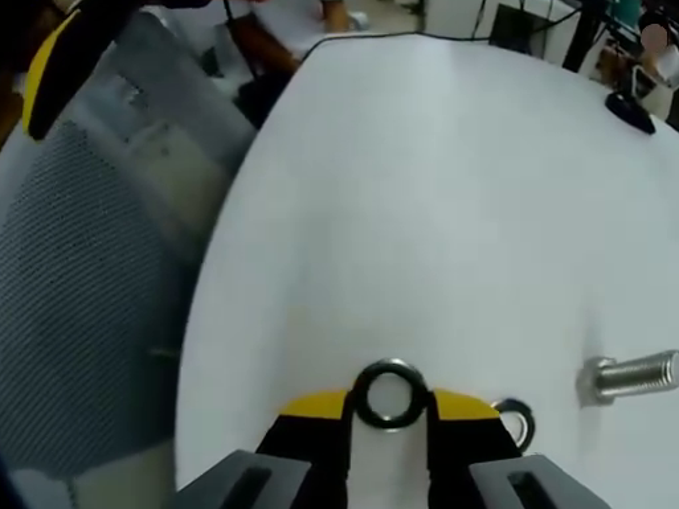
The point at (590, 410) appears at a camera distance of 0.092 m.
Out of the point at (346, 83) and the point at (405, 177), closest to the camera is the point at (405, 177).
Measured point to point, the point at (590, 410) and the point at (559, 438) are 0.028 m apart.
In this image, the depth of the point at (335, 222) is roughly 0.168 m.
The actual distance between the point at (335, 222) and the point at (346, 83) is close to 0.168 m.
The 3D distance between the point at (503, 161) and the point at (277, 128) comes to 0.184 m.
